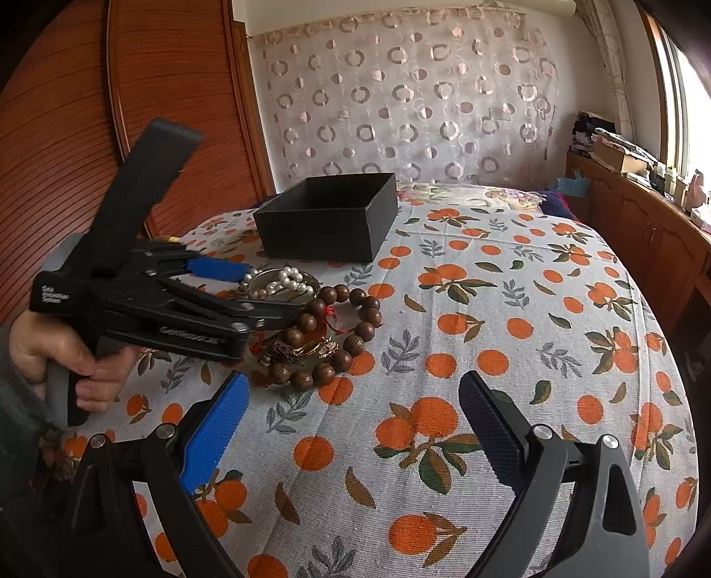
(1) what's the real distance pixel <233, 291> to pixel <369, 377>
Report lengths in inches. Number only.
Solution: 6.7
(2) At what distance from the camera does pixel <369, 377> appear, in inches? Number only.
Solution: 6.4
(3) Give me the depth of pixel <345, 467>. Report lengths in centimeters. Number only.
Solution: 11.9
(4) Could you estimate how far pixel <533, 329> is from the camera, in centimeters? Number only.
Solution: 16.7
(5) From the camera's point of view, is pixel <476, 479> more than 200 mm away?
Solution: nope
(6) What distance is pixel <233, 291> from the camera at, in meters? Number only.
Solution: 0.258
